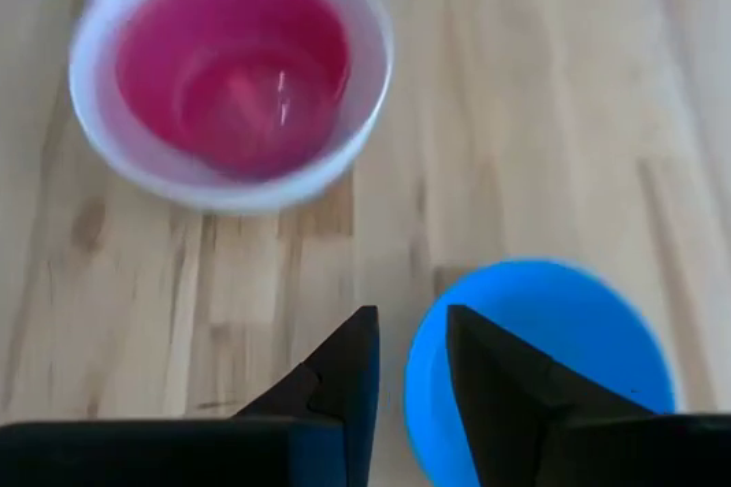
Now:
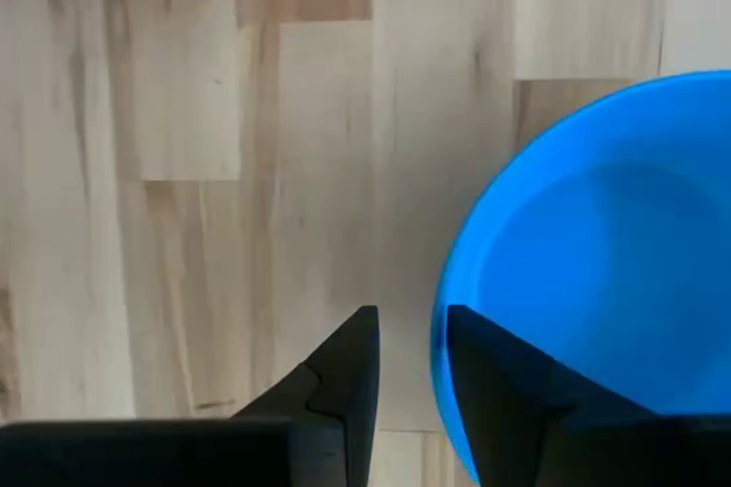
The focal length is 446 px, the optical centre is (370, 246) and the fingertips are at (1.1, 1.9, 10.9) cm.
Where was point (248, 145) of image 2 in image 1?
[280, 302]
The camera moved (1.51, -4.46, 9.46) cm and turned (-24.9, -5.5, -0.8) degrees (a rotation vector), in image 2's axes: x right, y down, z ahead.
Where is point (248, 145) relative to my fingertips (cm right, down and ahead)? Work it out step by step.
Match in image 1: (280, 302)
Lens distortion: small
With the camera's turn undone = (280, 302) rotated by (24.9, 5.5, 0.8) degrees = (322, 103)
Parallax in x = 322 - 248 = 74 px
Pixels from centre = 322 - 370 = -48 px
Depth = (focal length * move right - pixels from centre * move ahead) / parallax = (446 * 1.51 - (-48) * 9.46) / 74 = (673.46 - (-454.08)) / 74 = 1127.54 / 74 = 15.2 cm
Right of the camera = (x - centre x) * depth / focal length = (248 - 370) * 15.2 / 446 = -4.2 cm
Down from the camera = (y - centre y) * depth / focal length = (145 - 246) * 15.2 / 446 = -3.4 cm
From the fingertips = (right, down, depth) - fingertips = (-4.2, -3.4, 15.2) - (1.1, 1.9, 10.9) = (-5.3, -5.3, 4.3) cm
Is that point where the fingertips would close? no
